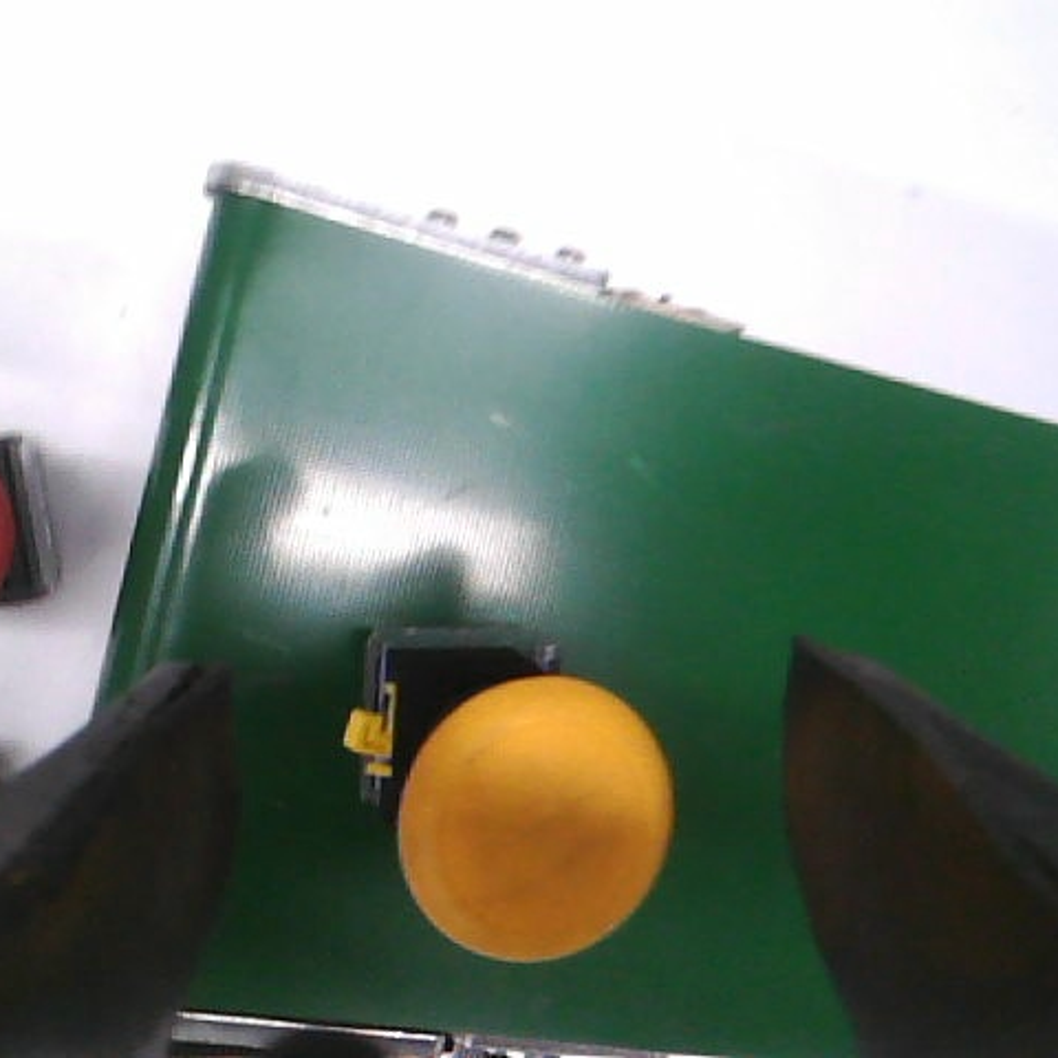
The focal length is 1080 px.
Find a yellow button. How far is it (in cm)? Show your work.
Pixel: (538, 792)
Edge pixels: (536, 677), (536, 959)
Apparent span = 959 - 677 = 282 px
True span ≈ 3.6 cm
Depth = focal length * true span / apparent span = 1080 * 3.6 / 282 = 13.8 cm
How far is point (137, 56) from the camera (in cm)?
26.5
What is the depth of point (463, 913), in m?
0.14
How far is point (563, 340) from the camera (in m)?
0.22
